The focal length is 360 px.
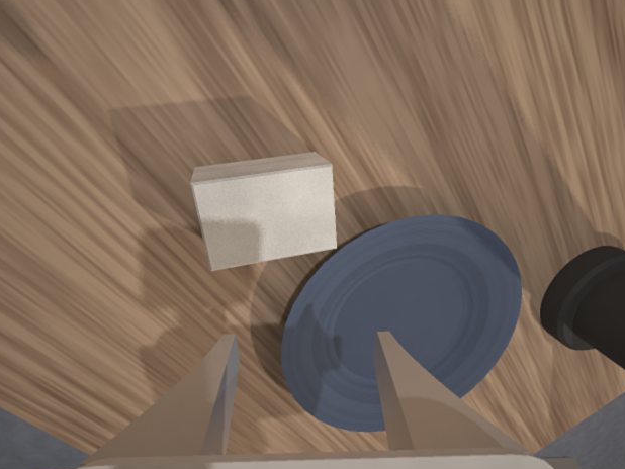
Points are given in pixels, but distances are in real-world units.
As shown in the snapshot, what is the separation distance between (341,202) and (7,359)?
213 mm

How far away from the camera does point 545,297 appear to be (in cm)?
29.0

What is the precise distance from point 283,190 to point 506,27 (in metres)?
0.158

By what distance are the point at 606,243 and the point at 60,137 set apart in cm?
37.5

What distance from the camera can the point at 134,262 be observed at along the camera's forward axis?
203mm

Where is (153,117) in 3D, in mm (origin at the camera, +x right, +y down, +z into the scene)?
(-78, -57, 178)

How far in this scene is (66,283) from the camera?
0.651ft

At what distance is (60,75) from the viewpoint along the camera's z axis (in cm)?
16.3

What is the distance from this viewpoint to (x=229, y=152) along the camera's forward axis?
0.193 meters

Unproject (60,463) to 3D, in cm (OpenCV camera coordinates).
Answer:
(-95.4, 86.7, 136.2)

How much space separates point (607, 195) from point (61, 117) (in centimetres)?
35.1

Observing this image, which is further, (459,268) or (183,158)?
(459,268)

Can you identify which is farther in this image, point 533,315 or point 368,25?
point 533,315

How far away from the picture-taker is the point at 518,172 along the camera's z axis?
0.790ft

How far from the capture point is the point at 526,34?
20.7 cm

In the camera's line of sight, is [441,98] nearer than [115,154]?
No

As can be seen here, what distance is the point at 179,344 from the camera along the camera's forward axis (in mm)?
230
